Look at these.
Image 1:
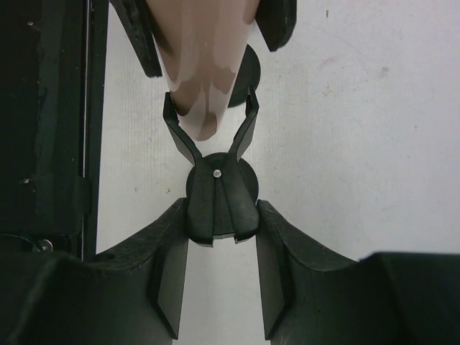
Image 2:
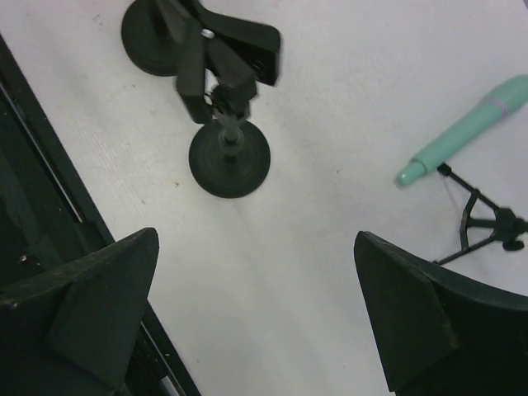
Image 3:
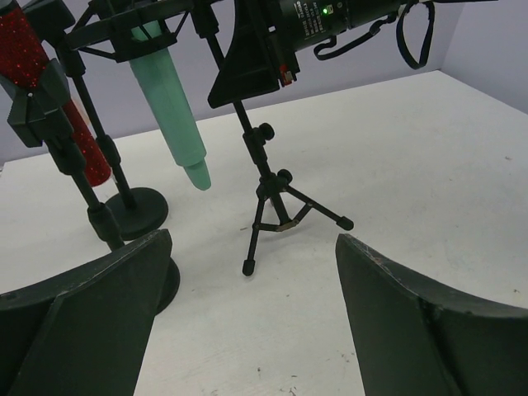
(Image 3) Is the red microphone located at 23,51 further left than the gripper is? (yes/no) yes
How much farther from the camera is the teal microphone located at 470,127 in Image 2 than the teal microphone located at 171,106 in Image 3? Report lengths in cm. 16.5 centimeters
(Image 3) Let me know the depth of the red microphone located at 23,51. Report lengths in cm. 24.3 centimeters
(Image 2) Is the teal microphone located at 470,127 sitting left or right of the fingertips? right
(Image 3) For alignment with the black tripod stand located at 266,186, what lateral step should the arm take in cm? 0.7 centimeters to the right
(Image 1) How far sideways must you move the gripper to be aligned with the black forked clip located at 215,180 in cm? 0.3 centimeters to the left
